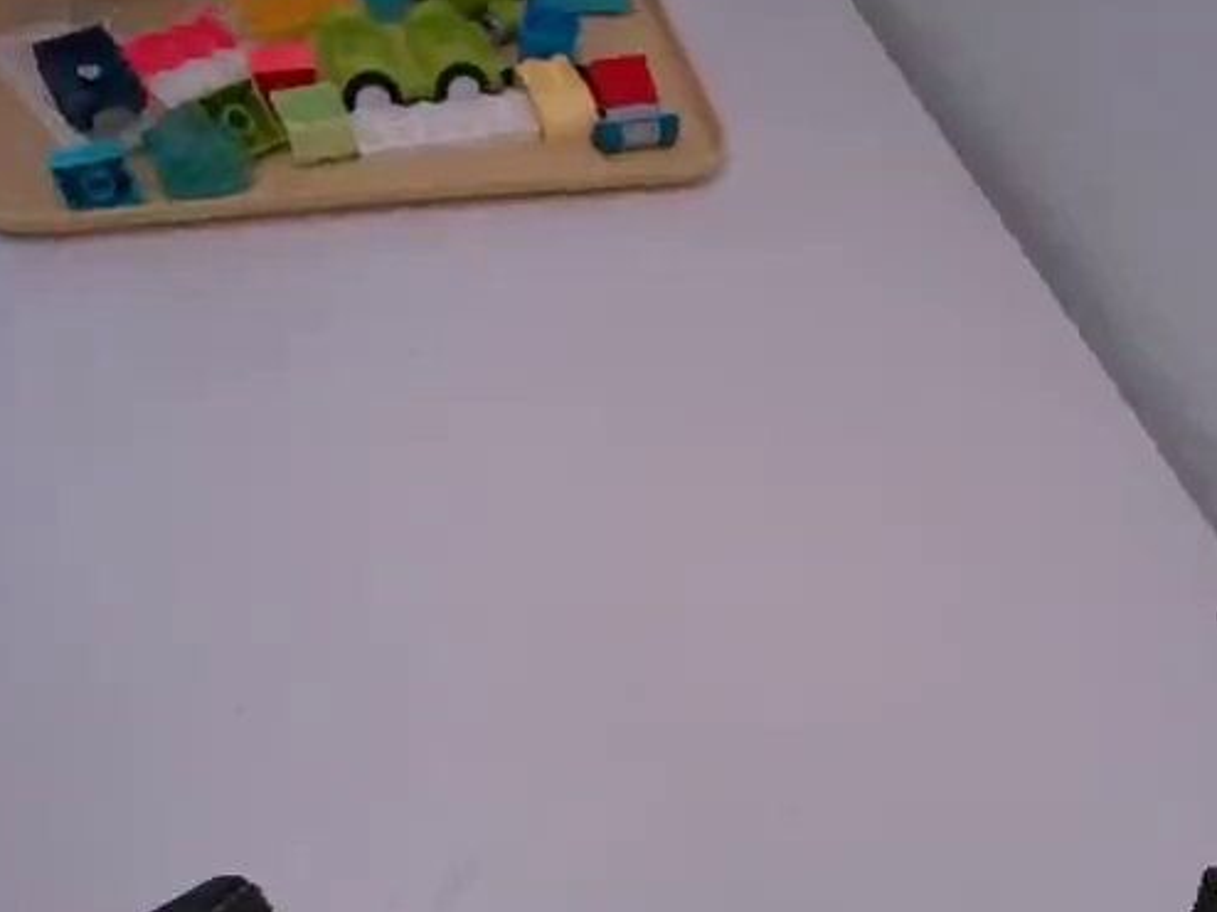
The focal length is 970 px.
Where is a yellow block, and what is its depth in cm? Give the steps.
Pixel: (562, 102)
Opposite edges: (542, 60), (578, 139)
Size in the image = sqrt((578 - 542)^2 + (139 - 60)^2) = 87 px
Actual size: about 4.8 cm
Distance from the camera = focal length * actual size / size in the image = 970 * 4.8 / 87 = 53.5 cm
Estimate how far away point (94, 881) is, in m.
0.311
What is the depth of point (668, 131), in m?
0.538
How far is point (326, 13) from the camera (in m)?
0.524
